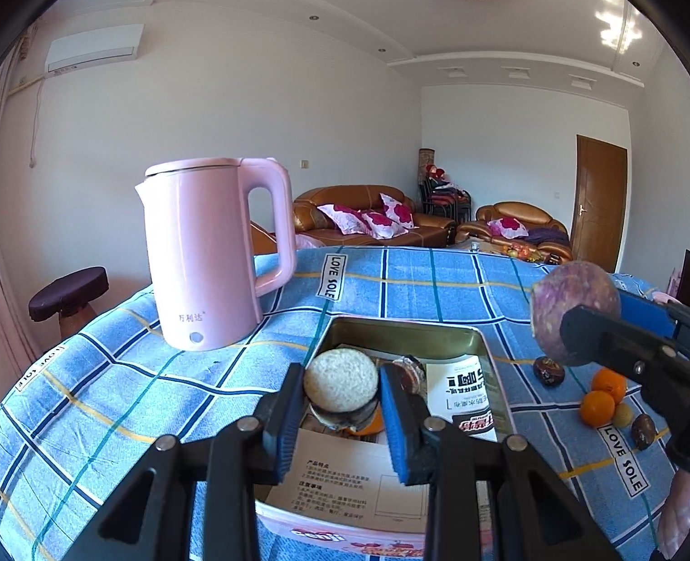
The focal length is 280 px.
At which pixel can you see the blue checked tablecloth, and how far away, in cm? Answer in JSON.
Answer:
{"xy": [123, 390], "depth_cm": 20.0}

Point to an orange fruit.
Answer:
[369, 426]

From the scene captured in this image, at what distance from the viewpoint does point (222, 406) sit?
20.8cm

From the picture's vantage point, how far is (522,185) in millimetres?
3370

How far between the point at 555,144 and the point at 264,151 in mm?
3957

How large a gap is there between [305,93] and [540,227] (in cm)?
326.0

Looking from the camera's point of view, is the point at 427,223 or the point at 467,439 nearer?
the point at 467,439

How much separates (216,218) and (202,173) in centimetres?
5.2

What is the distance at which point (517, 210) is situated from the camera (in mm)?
3225

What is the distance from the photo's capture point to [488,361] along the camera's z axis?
206 millimetres

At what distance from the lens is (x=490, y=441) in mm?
68

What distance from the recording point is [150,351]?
0.27 meters

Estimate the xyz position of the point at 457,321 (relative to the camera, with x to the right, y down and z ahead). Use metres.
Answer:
(0.151, 0.053, 0.346)

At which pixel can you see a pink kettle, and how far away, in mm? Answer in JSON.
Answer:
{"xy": [204, 258], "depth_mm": 273}

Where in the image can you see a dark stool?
(68, 295)

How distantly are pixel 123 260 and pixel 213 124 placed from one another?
1.29 m

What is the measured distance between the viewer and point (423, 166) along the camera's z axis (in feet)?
13.82

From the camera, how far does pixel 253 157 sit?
222.0cm

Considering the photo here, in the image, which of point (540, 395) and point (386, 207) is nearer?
point (540, 395)

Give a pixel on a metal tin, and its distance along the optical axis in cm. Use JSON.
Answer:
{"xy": [487, 367], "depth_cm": 20.9}

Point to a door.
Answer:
(598, 199)

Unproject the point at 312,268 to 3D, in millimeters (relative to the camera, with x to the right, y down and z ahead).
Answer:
(-51, -19, 435)

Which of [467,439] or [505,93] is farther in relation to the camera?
[505,93]
